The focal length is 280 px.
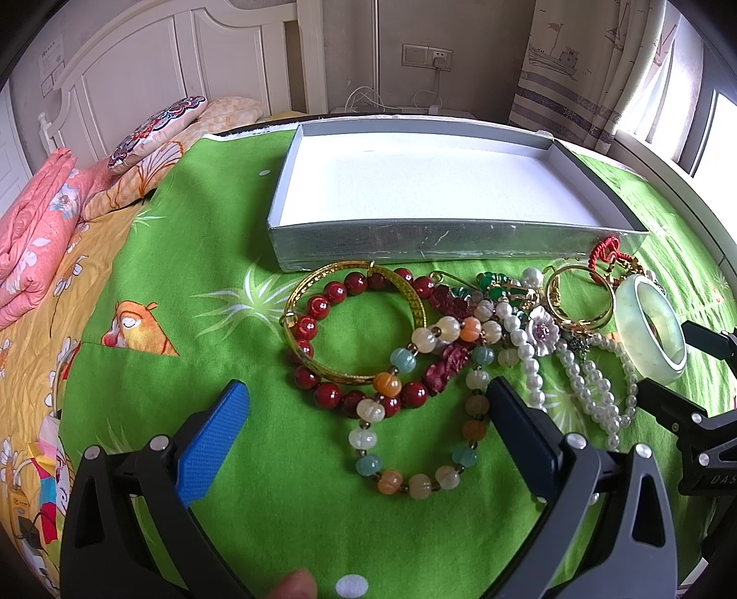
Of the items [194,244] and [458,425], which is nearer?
[458,425]

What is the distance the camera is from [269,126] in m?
0.313

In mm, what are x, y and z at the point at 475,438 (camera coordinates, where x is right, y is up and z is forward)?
(43, -53, 97)

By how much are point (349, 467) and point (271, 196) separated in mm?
192

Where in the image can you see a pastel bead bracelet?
(415, 442)

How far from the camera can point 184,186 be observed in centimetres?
21.7

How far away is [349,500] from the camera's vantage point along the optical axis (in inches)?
3.46

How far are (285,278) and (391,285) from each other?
0.057 metres

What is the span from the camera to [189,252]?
6.53 inches

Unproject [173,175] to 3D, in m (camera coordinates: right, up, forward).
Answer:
(-0.210, 0.138, 0.233)

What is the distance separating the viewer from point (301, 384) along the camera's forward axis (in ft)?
0.363

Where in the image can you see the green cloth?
(192, 259)

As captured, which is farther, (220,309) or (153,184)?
(153,184)

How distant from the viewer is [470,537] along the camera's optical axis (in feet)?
0.248

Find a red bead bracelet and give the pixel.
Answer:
(354, 332)

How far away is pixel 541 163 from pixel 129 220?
0.837m

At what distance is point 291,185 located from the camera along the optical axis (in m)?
0.201

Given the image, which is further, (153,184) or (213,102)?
(213,102)

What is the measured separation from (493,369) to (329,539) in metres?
0.100

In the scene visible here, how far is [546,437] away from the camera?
0.065 meters
